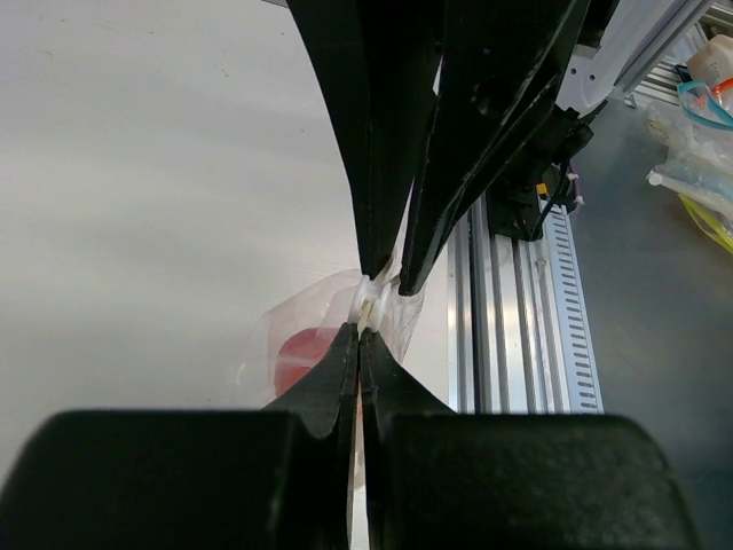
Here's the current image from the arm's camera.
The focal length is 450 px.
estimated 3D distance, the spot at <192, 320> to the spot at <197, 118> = 9.8 in
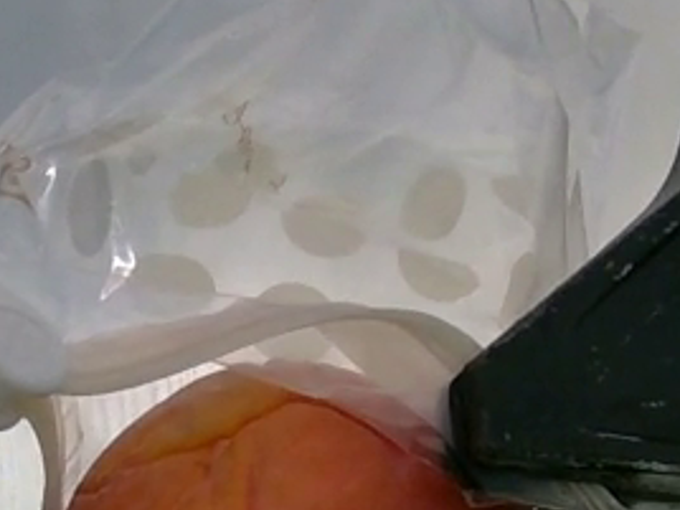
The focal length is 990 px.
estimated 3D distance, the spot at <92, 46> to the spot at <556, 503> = 7.9 in
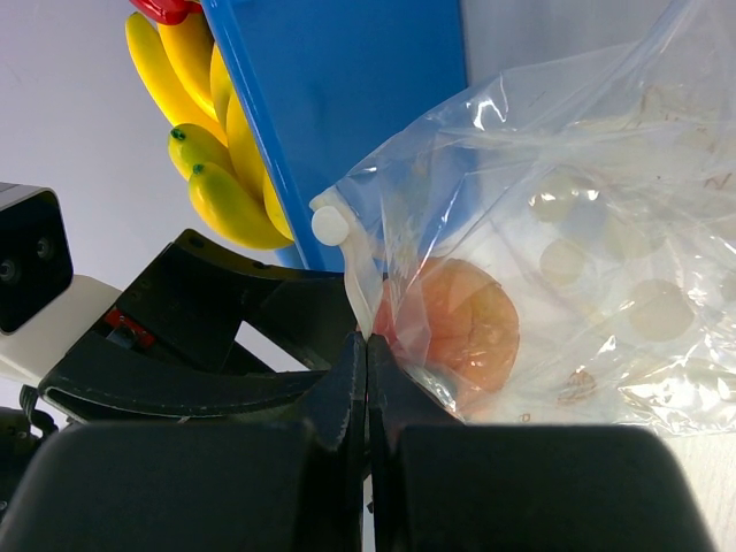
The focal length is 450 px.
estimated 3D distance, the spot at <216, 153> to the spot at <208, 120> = 4.0 in
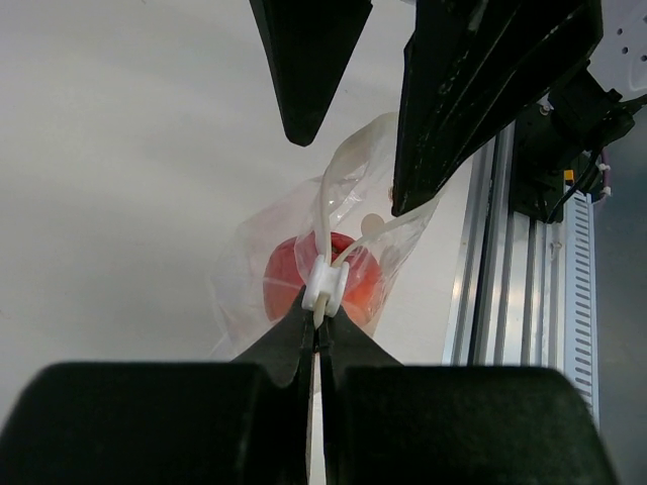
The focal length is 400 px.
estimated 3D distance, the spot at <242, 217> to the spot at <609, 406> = 16.7 in
